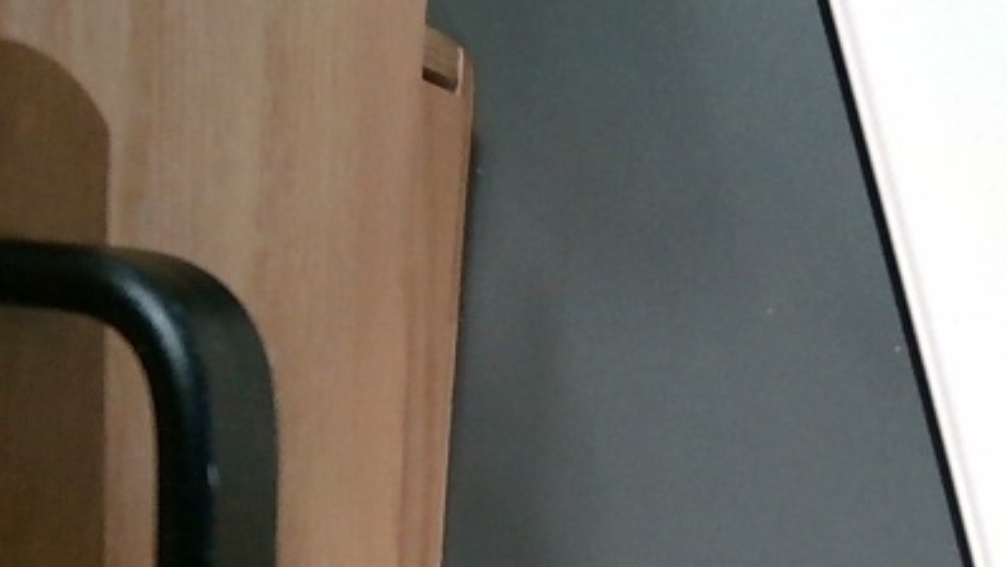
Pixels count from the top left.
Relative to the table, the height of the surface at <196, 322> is 27.7 cm.
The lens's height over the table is 35.9 cm.
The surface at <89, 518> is 25.7 cm above the table.
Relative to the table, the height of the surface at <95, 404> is 25.6 cm.
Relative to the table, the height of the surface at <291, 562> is 20.5 cm.
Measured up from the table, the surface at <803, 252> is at 0.0 cm.
